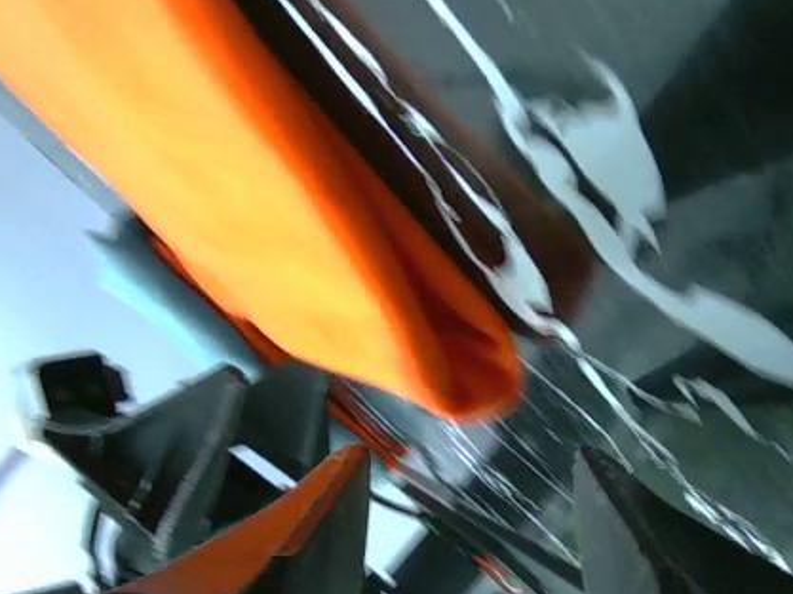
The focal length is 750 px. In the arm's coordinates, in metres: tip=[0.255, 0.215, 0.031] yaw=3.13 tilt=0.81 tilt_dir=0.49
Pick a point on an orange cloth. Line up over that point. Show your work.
Orange cloth: at (94, 4)
Going straight down, the gripper lands at: (547, 380)
Gap right in the image ≈ -0.090 m
Gap up in the image ≈ 0.053 m
Image right, in the arm's axes = (cos(yaw), sin(yaw)) = (cos(3.13), sin(3.13)) = (-1.000, 0.012)
Image up, in the arm's axes = (-sin(yaw), cos(yaw)) = (-0.012, -1.000)
Move = gap right * image right + gap up * image up = -0.090 * (-1.000, 0.012) + 0.053 * (-0.012, -1.000) = (0.089, -0.054) m
Goal = tip + move = (0.255, 0.215) + (0.089, -0.054) = (0.344, 0.161) m
Distance to move = sqrt(0.089^2 + (-0.054)^2) = 0.104 m
Lined up before moving (within 0.02 m)? 0.104 >= 0.02, so no
